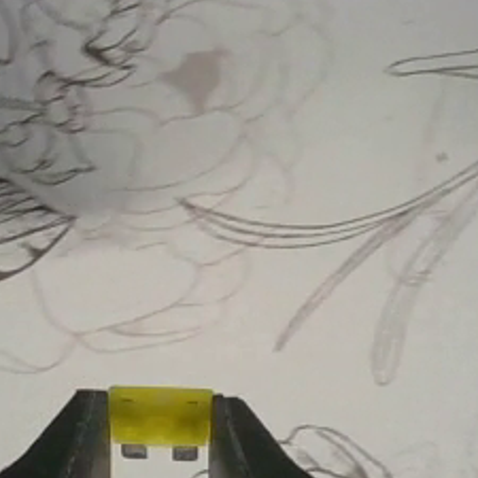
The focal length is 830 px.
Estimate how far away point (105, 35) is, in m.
0.171
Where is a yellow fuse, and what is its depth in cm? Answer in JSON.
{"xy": [160, 411], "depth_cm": 14.5}
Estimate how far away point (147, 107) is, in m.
0.179
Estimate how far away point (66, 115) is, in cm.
17.6
